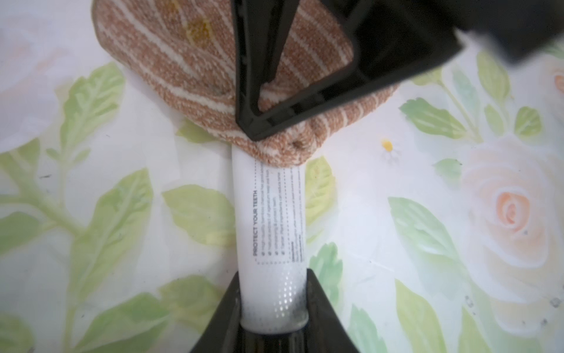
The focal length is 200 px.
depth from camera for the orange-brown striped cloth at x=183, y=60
0.098 metres.
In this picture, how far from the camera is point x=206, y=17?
0.111 metres.
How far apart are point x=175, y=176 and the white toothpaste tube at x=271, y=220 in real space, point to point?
0.057 metres.
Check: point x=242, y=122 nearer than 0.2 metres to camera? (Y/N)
Y.
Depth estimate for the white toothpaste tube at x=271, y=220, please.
0.090 metres.
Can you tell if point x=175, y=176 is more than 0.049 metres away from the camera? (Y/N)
Y.
